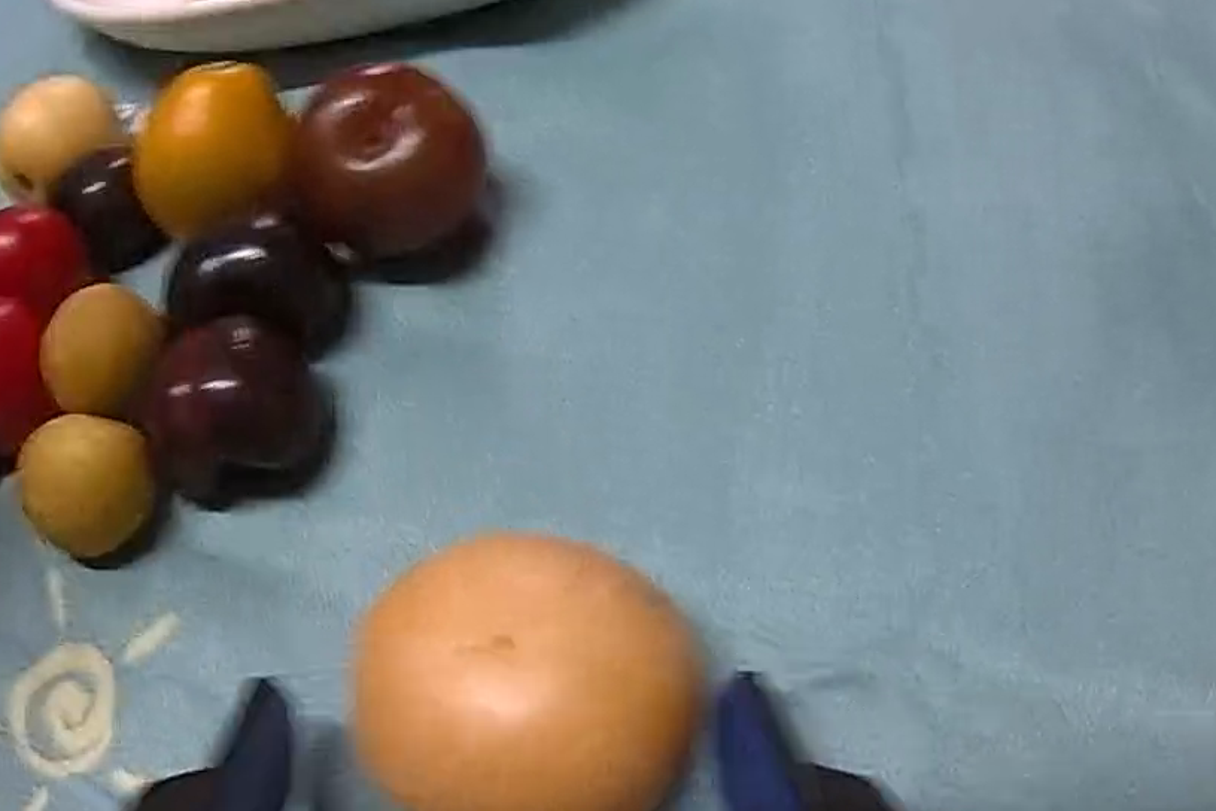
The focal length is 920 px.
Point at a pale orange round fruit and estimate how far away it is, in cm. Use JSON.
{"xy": [525, 699], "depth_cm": 10.2}
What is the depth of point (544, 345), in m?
0.16
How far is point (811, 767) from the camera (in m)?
0.09
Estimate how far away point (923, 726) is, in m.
0.11
